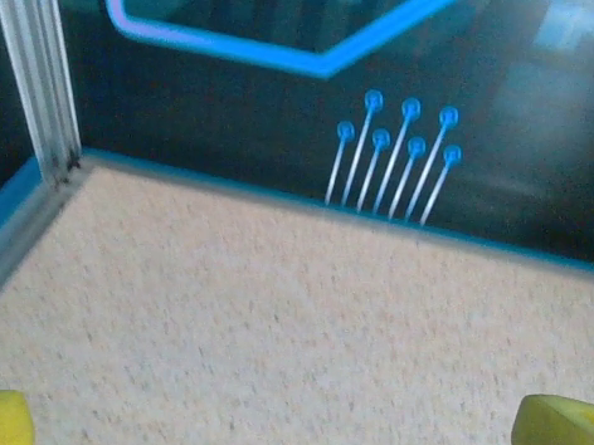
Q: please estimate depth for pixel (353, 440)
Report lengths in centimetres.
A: 36.0 cm
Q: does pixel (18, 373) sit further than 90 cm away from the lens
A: no
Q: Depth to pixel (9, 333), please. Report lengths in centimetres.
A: 37.3 cm
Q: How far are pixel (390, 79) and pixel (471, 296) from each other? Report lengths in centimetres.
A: 22.2 cm
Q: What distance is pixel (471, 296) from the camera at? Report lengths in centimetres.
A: 48.8 cm
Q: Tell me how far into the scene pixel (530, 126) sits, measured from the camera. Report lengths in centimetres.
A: 47.7 cm
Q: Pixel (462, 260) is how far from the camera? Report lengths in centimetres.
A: 52.4 cm
